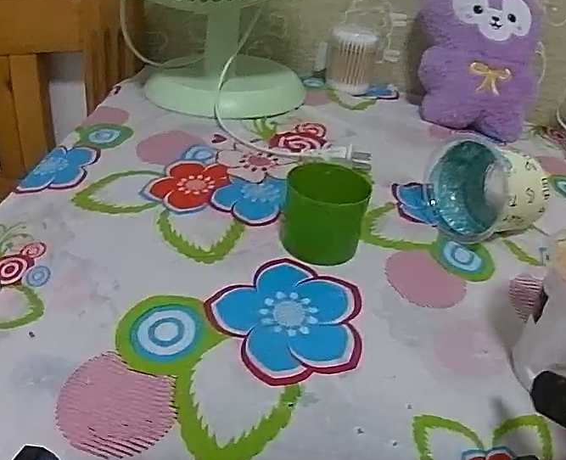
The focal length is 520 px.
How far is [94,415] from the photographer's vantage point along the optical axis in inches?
8.46

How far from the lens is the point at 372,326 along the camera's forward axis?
28.3cm

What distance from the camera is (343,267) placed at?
32.5cm

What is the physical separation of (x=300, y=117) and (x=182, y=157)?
153 mm

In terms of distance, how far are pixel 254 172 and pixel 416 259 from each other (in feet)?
0.487

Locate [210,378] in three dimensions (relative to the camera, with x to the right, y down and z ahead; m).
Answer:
(-0.035, 0.071, 0.241)

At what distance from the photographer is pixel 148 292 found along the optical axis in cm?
28.7

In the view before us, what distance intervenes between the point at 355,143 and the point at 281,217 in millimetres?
157

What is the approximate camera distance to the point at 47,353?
0.790 feet

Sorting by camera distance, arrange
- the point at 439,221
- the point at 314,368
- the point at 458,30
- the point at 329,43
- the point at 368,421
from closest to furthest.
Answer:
the point at 368,421 < the point at 314,368 < the point at 439,221 < the point at 458,30 < the point at 329,43

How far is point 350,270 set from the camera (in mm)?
323

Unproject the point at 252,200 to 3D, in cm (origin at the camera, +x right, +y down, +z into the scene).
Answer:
(-2.2, -2.1, 38.0)

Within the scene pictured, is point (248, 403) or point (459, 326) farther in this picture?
point (459, 326)

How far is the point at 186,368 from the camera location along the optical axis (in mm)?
244

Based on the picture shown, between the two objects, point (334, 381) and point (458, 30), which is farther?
point (458, 30)

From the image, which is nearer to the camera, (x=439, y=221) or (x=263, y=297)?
(x=263, y=297)

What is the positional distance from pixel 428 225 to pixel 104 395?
25.8 cm

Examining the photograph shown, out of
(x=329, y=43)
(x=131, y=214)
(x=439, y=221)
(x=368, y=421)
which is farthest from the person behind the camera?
(x=329, y=43)

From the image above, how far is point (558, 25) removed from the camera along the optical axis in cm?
56.8

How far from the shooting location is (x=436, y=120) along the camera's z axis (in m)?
0.557

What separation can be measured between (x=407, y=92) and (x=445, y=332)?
1.427 feet

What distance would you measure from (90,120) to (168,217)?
7.60 inches

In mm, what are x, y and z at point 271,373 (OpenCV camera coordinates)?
(-5, 70, 248)
